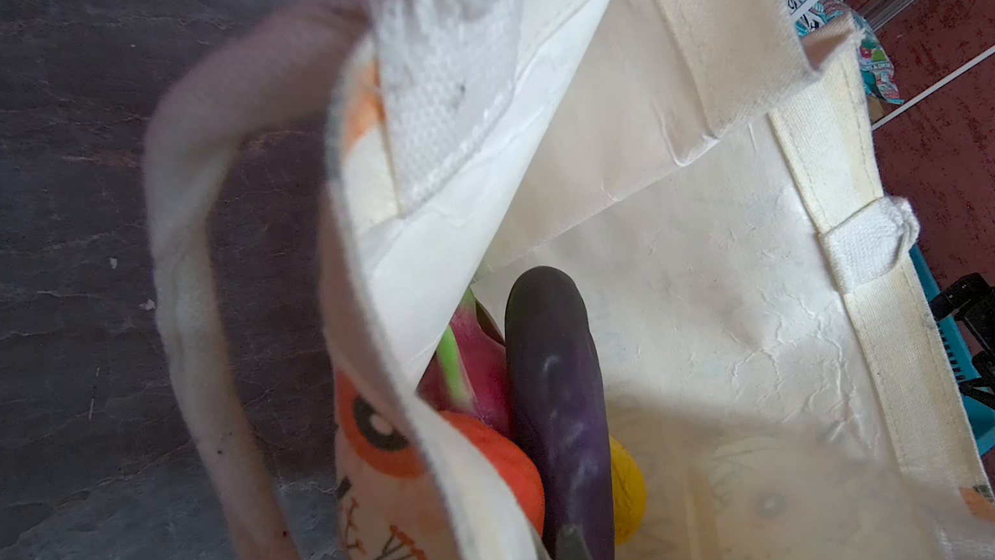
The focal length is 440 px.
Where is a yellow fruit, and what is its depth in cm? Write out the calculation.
Pixel: (626, 473)
Edge pixels: (627, 450), (631, 536)
Size in the image = √((631 - 627)² + (536 - 450)²) = 86 px
Actual size ≈ 4.7 cm
Depth = focal length · actual size / size in the image = 440 · 4.7 / 86 = 24.0 cm
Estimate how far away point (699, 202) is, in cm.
22.9
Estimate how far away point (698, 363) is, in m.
0.27
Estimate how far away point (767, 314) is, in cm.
24.1
